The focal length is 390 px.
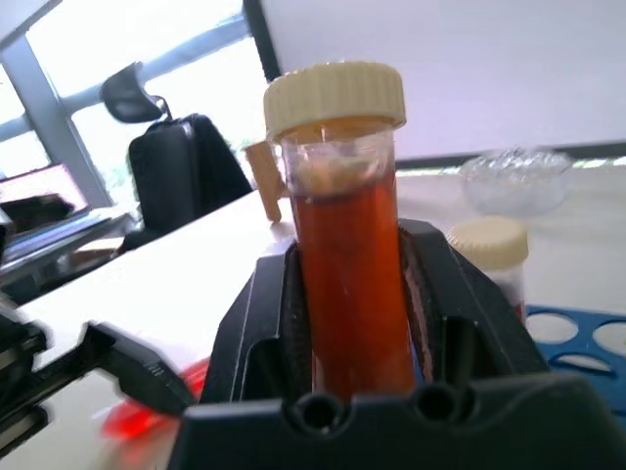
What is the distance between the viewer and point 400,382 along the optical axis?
0.305 feet

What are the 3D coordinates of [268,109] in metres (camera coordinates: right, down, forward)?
(-0.008, -0.027, 0.083)

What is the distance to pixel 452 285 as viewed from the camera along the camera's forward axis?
7.1 centimetres

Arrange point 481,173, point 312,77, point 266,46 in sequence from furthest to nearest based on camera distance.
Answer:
point 266,46, point 481,173, point 312,77

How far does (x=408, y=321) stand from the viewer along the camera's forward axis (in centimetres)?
9.3

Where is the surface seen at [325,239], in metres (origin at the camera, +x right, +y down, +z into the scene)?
(0.004, 0.001, 0.084)

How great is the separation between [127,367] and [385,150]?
0.503 feet

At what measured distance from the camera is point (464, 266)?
0.263ft

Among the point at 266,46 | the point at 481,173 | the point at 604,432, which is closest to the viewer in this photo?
the point at 604,432

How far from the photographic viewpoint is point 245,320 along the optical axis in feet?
0.23

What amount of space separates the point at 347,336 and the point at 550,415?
43 mm

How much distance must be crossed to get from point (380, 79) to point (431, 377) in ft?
0.20

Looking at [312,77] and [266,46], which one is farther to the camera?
[266,46]

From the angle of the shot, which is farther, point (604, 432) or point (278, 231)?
point (278, 231)

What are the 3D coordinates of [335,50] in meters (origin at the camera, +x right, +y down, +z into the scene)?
(0.056, -0.380, 0.796)

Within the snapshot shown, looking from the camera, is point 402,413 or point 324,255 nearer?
point 402,413

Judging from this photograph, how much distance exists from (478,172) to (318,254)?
1.472ft

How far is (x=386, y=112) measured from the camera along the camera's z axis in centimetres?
8.0

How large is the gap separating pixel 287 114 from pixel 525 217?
0.42m

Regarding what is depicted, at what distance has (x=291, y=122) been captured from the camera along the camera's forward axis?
0.08m

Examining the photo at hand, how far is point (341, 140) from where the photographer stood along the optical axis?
0.265 feet

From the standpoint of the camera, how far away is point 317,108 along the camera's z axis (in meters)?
0.08

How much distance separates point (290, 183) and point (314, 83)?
0.073 feet
